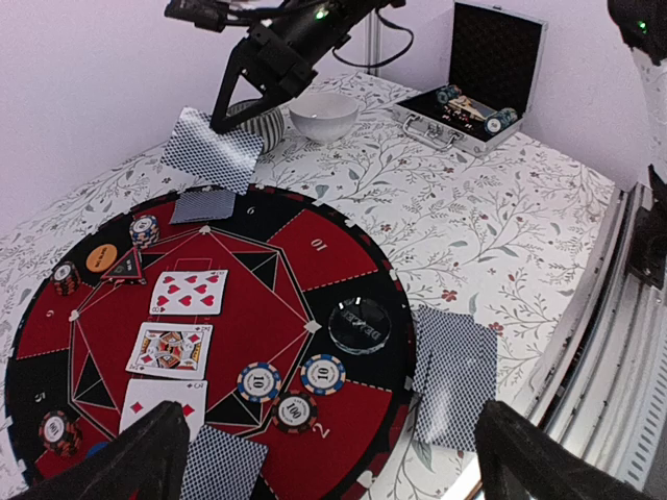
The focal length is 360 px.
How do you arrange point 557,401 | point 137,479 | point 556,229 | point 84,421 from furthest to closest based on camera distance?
point 556,229 > point 557,401 > point 84,421 > point 137,479

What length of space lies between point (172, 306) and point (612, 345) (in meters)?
0.49

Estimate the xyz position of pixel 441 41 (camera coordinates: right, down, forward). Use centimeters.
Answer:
(26.3, -48.5, 72.0)

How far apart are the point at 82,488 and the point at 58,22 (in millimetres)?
636

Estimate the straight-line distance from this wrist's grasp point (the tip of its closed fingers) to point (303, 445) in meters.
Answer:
0.20

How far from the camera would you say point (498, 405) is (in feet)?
0.28

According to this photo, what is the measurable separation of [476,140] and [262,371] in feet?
1.61

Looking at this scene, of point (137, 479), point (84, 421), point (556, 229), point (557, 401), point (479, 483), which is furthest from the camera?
point (556, 229)

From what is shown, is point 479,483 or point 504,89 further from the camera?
point 504,89

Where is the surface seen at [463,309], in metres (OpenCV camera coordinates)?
(0.140, 0.068, 0.352)

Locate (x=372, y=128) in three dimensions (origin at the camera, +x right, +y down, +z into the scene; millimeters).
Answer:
(78, -218, 635)

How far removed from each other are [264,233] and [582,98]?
25.92 inches

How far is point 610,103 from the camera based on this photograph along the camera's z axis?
505 mm

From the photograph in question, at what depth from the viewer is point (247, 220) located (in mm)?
453

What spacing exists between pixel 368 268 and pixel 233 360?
0.17 metres

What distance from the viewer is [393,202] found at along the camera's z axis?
0.48 m

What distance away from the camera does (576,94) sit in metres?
0.55

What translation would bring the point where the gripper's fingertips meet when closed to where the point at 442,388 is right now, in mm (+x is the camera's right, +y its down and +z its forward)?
(95, 69, 181)

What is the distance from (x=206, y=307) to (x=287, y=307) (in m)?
0.09

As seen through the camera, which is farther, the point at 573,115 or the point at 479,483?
the point at 573,115

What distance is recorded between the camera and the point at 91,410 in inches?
10.48

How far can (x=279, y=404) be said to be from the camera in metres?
0.28

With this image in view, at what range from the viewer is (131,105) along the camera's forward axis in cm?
54.4

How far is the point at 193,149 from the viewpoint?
0.964 ft

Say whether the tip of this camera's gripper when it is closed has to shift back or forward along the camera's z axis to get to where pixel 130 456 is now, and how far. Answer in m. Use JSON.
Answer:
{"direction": "back", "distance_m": 0.031}

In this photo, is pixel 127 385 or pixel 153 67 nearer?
pixel 127 385

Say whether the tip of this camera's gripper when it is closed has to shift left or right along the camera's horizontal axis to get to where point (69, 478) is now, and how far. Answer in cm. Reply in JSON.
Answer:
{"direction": "left", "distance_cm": 5.4}
